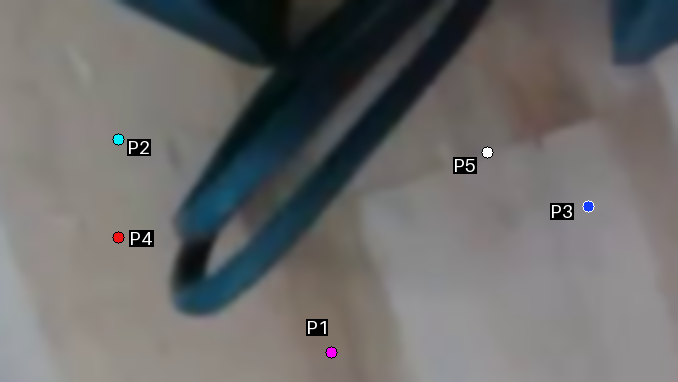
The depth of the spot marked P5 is 0.11 meters.
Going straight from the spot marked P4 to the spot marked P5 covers 0.05 meters.
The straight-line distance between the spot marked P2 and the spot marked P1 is 0.04 meters.
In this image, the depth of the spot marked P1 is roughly 0.11 meters.
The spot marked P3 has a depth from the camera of 0.11 meters.
